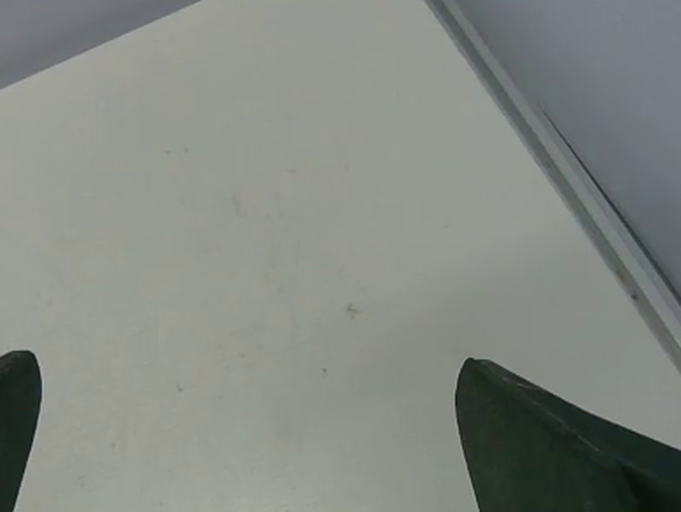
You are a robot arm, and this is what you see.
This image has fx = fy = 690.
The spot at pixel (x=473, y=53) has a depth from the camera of 63.8 centimeters.
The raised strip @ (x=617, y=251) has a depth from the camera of 53.6 centimeters.
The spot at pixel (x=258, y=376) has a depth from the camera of 51.1 centimeters.
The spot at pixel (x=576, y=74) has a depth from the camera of 55.7 centimeters.
